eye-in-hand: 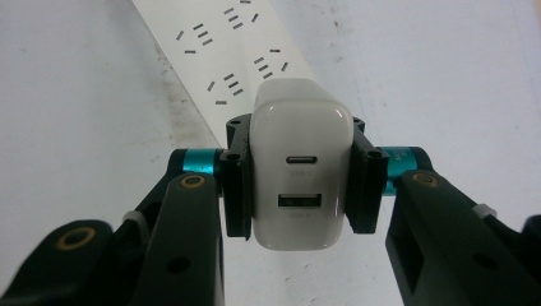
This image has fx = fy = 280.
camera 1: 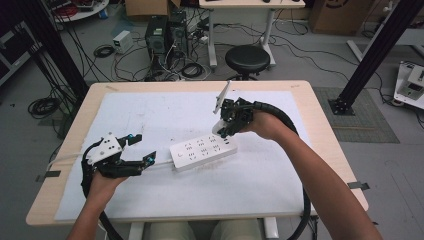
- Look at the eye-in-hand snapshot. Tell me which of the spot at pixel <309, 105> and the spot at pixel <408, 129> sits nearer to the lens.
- That's the spot at pixel <309, 105>.
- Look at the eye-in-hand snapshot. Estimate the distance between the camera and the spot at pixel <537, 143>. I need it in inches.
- Somewhere near 10.4 inches.
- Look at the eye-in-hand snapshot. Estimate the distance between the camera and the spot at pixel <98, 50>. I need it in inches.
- Roughly 8.5 inches.
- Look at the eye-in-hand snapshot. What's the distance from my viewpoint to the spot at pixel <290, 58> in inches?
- Roughly 8.1 inches.
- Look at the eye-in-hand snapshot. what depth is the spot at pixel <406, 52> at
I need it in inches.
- Roughly 9.9 inches from the viewpoint.
